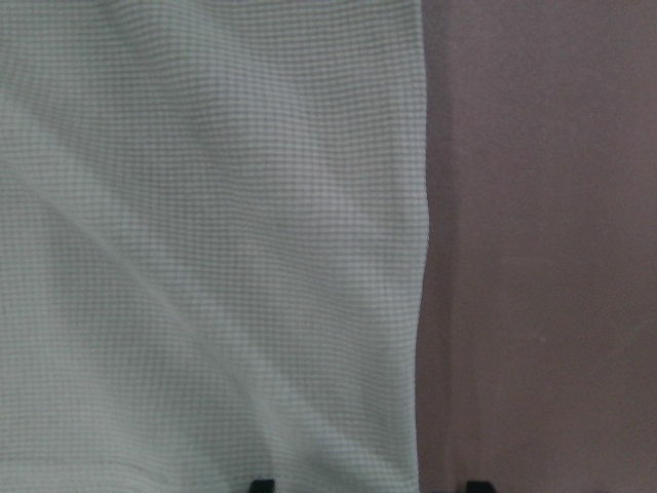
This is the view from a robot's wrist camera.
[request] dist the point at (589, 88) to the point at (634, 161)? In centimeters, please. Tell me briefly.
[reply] They're about 2.5 cm apart.
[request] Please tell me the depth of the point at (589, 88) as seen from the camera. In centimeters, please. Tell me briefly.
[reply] The camera is 13.8 cm from the point at (589, 88).
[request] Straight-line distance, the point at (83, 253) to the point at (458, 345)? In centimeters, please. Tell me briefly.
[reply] My estimate is 11.8 cm.
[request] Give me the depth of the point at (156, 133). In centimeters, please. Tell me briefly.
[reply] Roughly 13.9 cm from the viewpoint.
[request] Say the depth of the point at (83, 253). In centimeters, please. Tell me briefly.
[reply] 14.4 cm or so.
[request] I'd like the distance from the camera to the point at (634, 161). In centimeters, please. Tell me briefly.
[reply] Approximately 14.0 cm.
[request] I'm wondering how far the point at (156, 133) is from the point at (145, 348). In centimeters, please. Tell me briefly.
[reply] Close to 6.5 cm.
